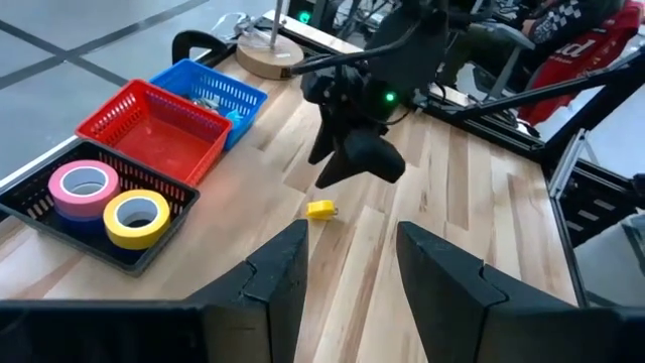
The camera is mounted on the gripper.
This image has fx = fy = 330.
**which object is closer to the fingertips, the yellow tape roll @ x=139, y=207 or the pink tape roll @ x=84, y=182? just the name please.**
yellow tape roll

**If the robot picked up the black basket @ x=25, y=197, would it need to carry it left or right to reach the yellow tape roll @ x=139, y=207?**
right

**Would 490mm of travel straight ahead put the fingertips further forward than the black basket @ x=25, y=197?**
yes

